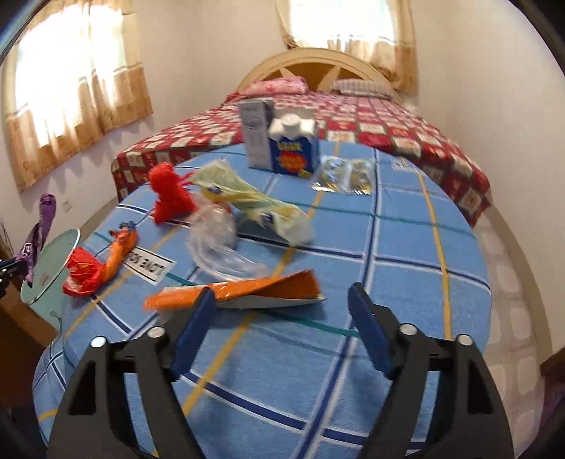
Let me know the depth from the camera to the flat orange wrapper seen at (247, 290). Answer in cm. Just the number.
14.8
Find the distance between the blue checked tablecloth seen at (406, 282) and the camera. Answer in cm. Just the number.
16.5
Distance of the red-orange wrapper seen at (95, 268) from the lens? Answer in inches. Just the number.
7.3
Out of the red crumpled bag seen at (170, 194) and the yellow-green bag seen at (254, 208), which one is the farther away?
red crumpled bag
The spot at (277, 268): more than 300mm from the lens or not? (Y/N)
N
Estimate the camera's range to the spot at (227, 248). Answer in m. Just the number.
0.205
